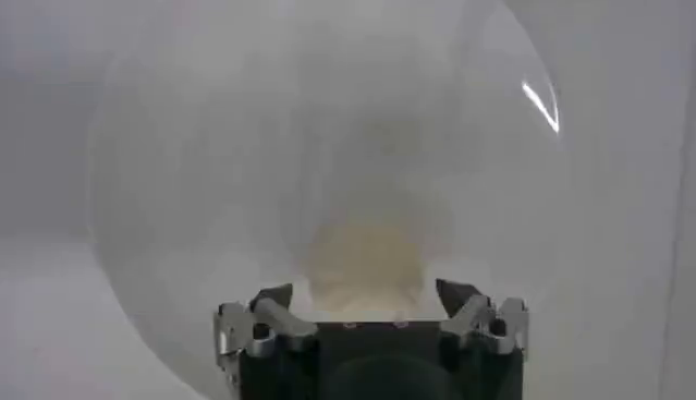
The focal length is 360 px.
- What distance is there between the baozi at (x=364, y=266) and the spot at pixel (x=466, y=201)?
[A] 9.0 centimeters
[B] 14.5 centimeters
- A
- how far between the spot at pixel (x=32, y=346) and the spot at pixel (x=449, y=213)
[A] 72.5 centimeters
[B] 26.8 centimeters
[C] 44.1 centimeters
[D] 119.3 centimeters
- B
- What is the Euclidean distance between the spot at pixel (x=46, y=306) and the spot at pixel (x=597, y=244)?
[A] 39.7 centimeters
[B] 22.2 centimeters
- A
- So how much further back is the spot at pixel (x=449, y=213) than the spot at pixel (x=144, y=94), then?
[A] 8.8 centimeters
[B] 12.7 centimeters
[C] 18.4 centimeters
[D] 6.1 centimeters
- D
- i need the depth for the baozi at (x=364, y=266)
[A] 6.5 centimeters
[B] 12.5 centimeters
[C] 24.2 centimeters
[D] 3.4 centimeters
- C
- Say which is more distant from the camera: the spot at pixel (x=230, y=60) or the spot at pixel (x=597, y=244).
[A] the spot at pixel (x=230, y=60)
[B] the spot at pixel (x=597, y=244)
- B
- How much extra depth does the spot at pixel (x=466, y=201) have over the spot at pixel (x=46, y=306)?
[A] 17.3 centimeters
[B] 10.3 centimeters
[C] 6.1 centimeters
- C
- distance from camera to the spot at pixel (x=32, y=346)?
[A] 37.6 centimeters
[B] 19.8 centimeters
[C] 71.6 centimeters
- B
